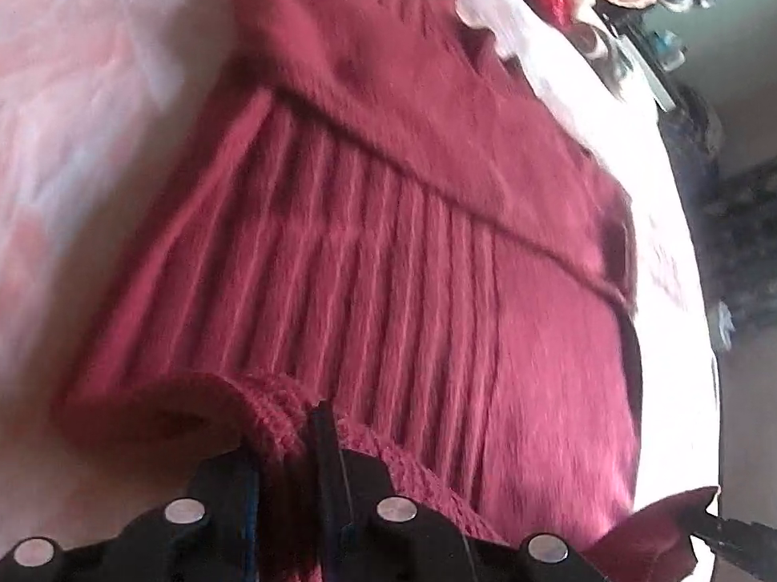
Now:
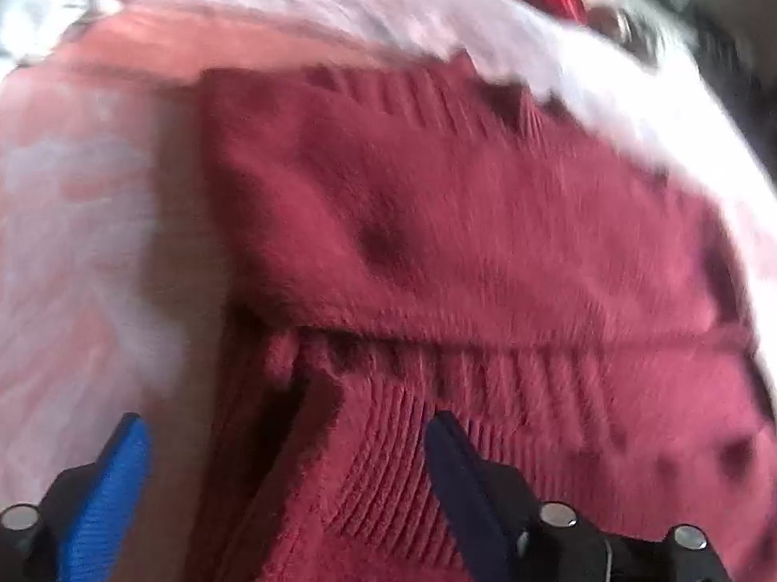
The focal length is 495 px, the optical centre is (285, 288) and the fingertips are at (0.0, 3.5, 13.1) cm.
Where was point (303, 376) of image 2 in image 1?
[269, 120]
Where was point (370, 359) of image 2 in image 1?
[320, 135]
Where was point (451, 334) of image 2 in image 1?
[384, 144]
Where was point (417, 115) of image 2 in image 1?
[400, 13]
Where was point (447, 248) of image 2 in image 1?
[396, 93]
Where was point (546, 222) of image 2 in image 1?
[476, 121]
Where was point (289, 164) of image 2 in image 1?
[298, 1]
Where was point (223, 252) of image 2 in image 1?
[234, 30]
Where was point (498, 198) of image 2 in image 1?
[444, 87]
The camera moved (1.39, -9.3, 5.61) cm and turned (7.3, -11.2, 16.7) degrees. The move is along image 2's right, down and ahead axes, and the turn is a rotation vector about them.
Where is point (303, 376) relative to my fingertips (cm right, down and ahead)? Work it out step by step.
Same point in image 1: (269, 120)
Lens distortion: small
Corrected for the turn = (269, 120) rotated by (-7.3, 11.2, -16.7) degrees = (327, 184)
Parallax in y = 184 - 376 = -192 px
Pixels from centre = 184 - 288 = -104 px
Depth = (focal length × move down - pixels from centre × move ahead) / parallax = (495 × (-9.3) - (-104) × 5.61) / (-192) = (-4603.5 - (-583.44)) / (-192) = -4020.06 / (-192) = 20.9 cm
Right of the camera = (x - centre x) × depth / focal length = (303 - 285) × 20.9 / 495 = 0.8 cm
Down from the camera = (y - centre y) × depth / focal length = (376 - 288) × 20.9 / 495 = 3.7 cm
From the fingertips = (right, down, depth) - fingertips = (0.8, 3.7, 20.9) - (0.0, 3.5, 13.1) = (0.8, 0.2, 7.8) cm
Between the fingers? no
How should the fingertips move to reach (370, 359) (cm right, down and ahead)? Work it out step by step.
Same point in image 1: (320, 135)
Lens distortion: small
Corrected for the turn = (320, 135) rotated by (-7.3, 11.2, -16.7) degrees = (379, 181)
Parallax in y = 181 - 359 = -178 px
Pixels from centre = 181 - 288 = -107 px
Depth = (focal length × move down - pixels from centre × move ahead) / parallax = (495 × (-9.3) - (-107) × 5.61) / (-178) = (-4603.5 - (-600.27)) / (-178) = -4003.23 / (-178) = 22.5 cm
Right of the camera = (x - centre x) × depth / focal length = (370 - 285) × 22.5 / 495 = 3.9 cm
Down from the camera = (y - centre y) × depth / focal length = (359 - 288) × 22.5 / 495 = 3.2 cm
From the fingertips = (right, down, depth) - fingertips = (3.9, 3.2, 22.5) - (0.0, 3.5, 13.1) = (3.9, -0.3, 9.4) cm
Between the fingers? no
